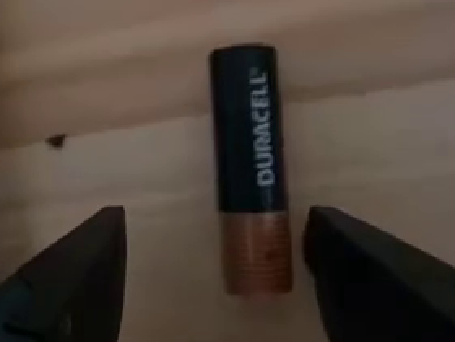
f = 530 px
Taking its longest dimension, the black-and-copper cylindrical battery measures about 2.0 inches.
The black-and-copper cylindrical battery measures 0.5 inches across.
The camera's distance to the black-and-copper cylindrical battery comes out to 4.2 inches.
